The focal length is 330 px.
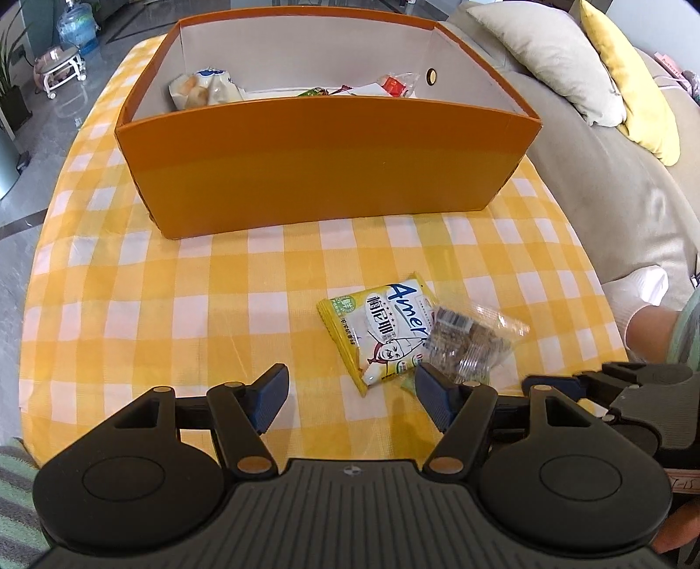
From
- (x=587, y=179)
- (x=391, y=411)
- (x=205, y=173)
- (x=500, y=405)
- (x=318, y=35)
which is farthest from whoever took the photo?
(x=587, y=179)

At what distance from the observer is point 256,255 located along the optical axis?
0.237m

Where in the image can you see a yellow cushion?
[630, 84]

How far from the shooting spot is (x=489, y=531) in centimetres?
4.1

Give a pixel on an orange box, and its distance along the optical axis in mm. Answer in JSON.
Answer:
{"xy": [324, 162], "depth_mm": 201}

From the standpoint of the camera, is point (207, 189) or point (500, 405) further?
point (207, 189)

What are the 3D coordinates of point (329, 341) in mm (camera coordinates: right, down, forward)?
(-15, 32, 218)

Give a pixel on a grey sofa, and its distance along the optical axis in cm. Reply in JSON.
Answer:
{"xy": [620, 175], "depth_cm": 42.0}

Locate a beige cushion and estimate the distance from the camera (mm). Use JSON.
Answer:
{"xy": [551, 57], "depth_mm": 462}

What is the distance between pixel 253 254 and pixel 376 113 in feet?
0.438

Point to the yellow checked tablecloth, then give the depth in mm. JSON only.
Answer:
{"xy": [175, 307], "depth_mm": 210}

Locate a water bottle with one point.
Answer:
(75, 26)

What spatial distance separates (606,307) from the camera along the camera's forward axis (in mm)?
278

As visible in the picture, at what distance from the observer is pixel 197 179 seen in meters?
0.184

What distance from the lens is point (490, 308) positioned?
0.815 ft

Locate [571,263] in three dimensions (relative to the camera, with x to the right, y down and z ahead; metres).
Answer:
(0.235, -0.032, 0.292)

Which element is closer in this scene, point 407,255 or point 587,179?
point 407,255

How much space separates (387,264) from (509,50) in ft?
2.295

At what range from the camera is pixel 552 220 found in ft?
1.020

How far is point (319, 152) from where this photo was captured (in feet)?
0.629

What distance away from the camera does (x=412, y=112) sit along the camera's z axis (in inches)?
6.93

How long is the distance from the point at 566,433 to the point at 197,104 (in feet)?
1.067

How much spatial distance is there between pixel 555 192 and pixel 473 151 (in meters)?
0.359
